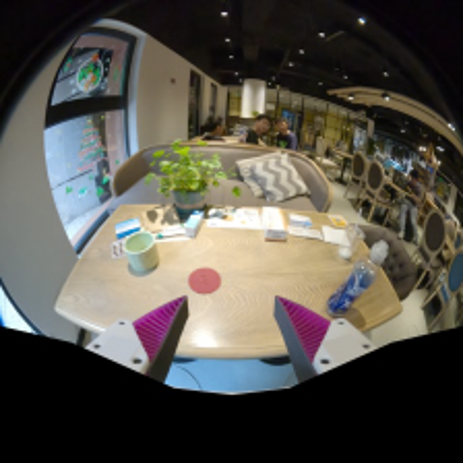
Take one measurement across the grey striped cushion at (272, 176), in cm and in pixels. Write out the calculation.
Actual size ~ 43.1 cm
Edges: (247, 183), (296, 171)
Apparent size = sqrt((296 - 247)**2 + (183 - 171)**2) = 50 px
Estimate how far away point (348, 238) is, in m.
0.580
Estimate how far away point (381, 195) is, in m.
2.067
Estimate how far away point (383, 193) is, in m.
2.048
